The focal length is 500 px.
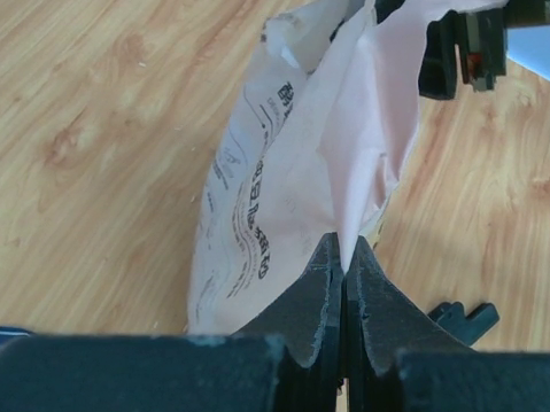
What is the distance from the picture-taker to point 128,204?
0.433 meters

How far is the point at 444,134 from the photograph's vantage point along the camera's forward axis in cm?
51.7

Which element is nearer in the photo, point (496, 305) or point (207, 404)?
point (207, 404)

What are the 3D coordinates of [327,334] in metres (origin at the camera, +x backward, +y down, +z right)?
(-0.079, 0.020, 0.009)

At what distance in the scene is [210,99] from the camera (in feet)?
1.589

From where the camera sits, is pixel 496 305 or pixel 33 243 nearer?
pixel 33 243

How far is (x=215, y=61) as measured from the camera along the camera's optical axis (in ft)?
1.648

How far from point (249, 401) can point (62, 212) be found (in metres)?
0.423

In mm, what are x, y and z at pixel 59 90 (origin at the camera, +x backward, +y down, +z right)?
(-463, -103, -187)

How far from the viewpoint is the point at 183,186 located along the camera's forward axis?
1.465 ft

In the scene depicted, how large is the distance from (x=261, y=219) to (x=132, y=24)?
371 millimetres

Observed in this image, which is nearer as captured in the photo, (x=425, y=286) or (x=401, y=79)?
(x=401, y=79)

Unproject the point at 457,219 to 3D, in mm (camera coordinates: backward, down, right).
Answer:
(-479, 14, 183)

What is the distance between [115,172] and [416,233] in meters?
0.275

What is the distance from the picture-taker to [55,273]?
1.325 feet

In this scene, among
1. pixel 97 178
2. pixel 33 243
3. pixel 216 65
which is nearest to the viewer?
pixel 33 243

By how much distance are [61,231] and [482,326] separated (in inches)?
14.35

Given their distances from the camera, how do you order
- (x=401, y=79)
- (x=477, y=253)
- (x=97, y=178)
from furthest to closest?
(x=477, y=253), (x=97, y=178), (x=401, y=79)

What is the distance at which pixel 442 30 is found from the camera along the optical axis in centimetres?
21.4

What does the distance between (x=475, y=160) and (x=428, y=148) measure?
0.056m

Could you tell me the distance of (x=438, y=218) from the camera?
1.559 feet

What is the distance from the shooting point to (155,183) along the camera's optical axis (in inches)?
17.47

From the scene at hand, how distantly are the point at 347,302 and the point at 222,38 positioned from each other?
46.6cm
